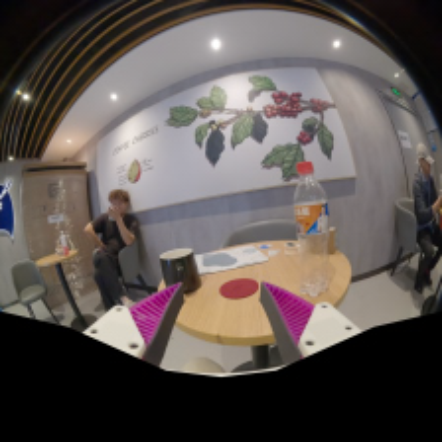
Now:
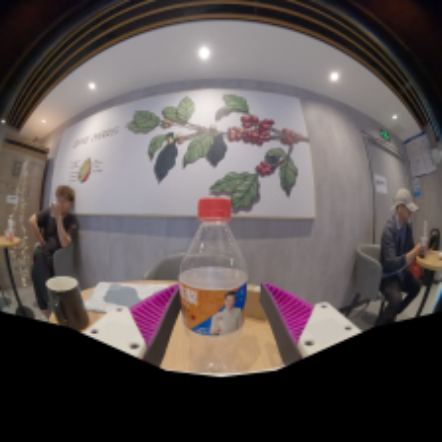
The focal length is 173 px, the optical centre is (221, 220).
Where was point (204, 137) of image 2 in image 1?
[244, 118]
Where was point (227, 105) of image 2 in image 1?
[255, 86]
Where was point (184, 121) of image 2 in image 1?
[221, 108]
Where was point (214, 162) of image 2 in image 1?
[259, 139]
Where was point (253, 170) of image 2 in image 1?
[295, 140]
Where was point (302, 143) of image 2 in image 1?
[331, 109]
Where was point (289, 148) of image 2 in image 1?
[320, 116]
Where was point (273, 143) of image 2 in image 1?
[305, 113]
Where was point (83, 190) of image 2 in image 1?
[137, 189]
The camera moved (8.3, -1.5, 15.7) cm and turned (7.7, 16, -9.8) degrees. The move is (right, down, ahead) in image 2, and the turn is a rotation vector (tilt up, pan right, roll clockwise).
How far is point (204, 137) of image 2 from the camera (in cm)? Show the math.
Same point in image 1: (244, 118)
Lens distortion: too large to triangulate
Depth by eye ≈ 126.4 cm
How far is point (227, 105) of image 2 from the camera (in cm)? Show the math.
Same point in image 1: (255, 86)
Lens distortion: too large to triangulate
Depth by eye ≈ 125.8 cm
